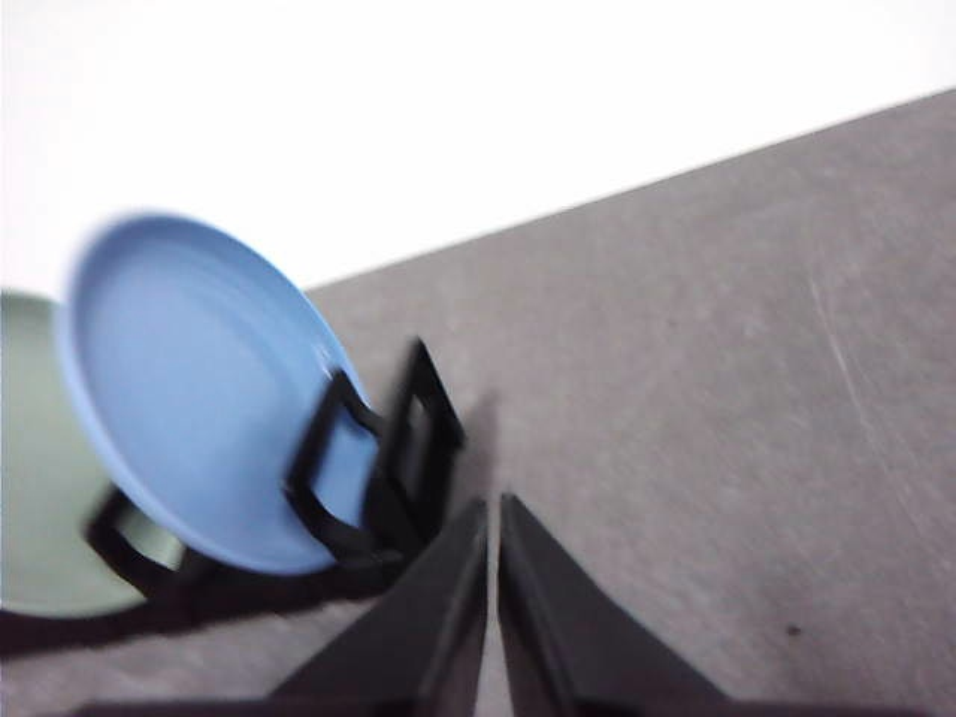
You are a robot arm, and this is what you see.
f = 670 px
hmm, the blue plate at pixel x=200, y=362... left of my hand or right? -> left
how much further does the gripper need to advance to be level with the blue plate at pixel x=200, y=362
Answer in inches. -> 9.0 inches
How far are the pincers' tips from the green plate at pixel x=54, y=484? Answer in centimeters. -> 36.7 centimeters
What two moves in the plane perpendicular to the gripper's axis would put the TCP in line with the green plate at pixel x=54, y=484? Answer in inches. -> 9.8 inches left, 5.4 inches down
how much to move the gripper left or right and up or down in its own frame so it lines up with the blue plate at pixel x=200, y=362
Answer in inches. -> 6.1 inches left, 2.4 inches down
